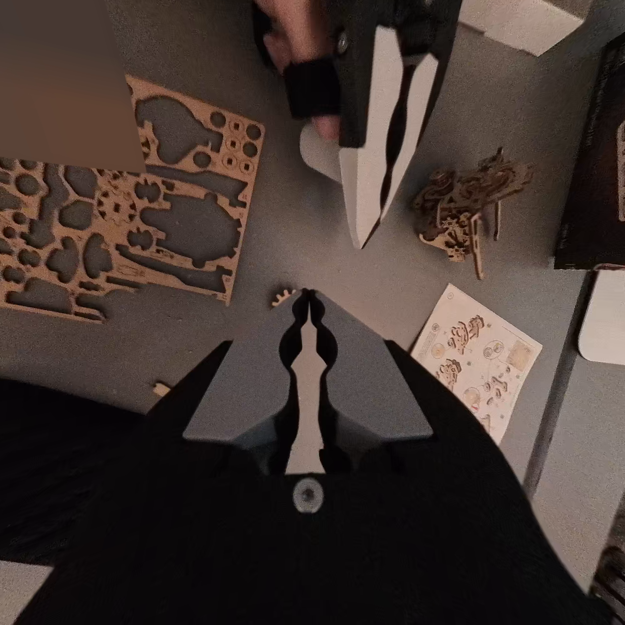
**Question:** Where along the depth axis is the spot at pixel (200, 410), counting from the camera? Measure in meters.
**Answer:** 0.071 meters

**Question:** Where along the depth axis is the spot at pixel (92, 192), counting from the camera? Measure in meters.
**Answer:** 0.178 meters

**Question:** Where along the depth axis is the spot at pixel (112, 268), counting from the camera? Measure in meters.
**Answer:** 0.189 meters

